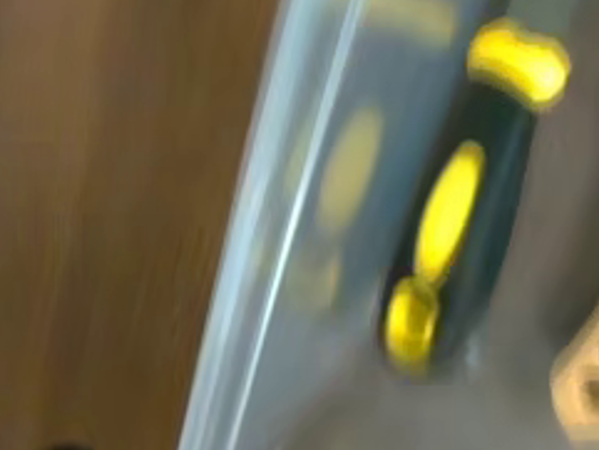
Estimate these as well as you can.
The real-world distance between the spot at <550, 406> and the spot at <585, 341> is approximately 4 cm.
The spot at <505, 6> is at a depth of 20 cm.
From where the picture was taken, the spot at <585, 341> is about 21 cm away.
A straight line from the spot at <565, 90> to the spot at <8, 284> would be 22 cm long.
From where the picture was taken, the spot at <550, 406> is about 24 cm away.
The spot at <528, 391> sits 24 cm from the camera.
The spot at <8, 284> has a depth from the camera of 32 cm.
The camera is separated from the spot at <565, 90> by 20 cm.
